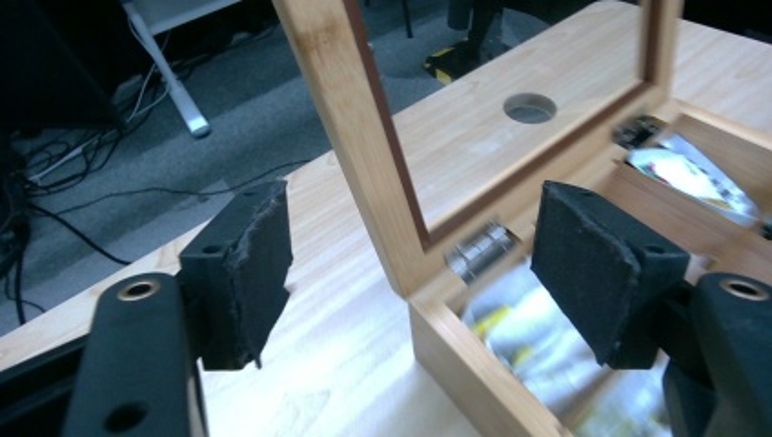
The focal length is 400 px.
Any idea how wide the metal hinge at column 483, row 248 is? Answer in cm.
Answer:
1.7 cm
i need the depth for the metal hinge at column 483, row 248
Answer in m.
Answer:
0.201 m
